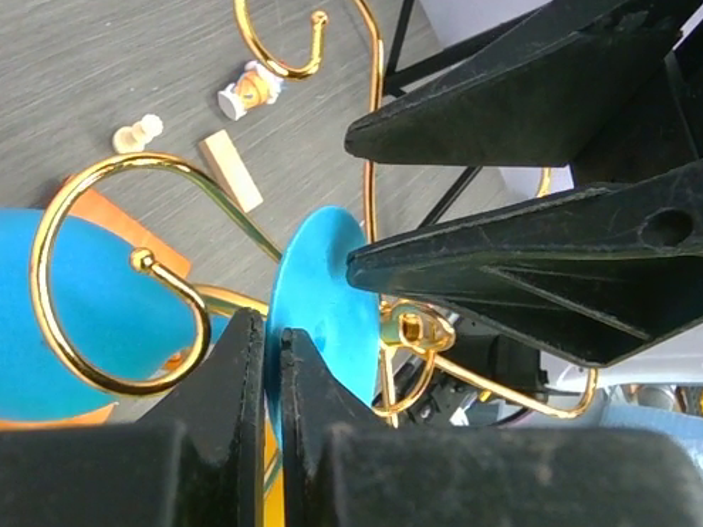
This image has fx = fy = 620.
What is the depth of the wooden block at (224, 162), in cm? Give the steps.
True size ≈ 7.5 cm
Edge pixels: (210, 135), (250, 209)
Size in pixels = sqrt((250 - 210)^2 + (209 - 135)^2) = 84 px
Depth = focal length * true size / size in pixels = 620 * 7.5 / 84 = 55.4 cm
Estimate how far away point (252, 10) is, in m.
0.615
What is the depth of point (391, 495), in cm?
3.3
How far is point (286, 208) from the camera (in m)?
0.606
